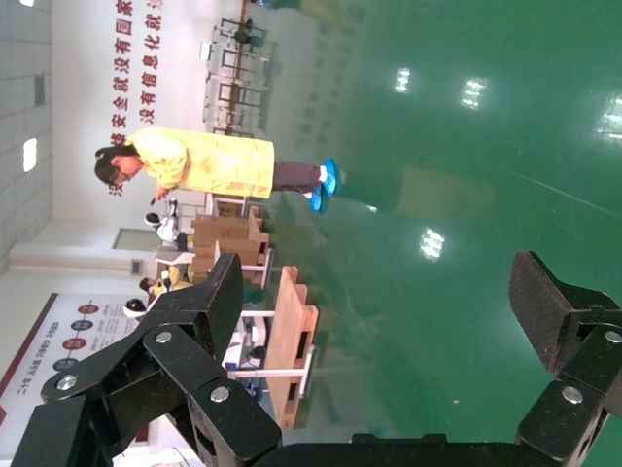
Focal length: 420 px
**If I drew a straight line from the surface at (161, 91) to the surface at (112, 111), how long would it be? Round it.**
It comes to 2 ft.

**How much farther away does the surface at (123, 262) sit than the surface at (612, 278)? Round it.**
15 ft, approximately.

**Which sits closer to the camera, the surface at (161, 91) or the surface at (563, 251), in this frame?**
That's the surface at (563, 251).

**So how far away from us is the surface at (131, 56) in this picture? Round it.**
Its depth is about 16 ft.

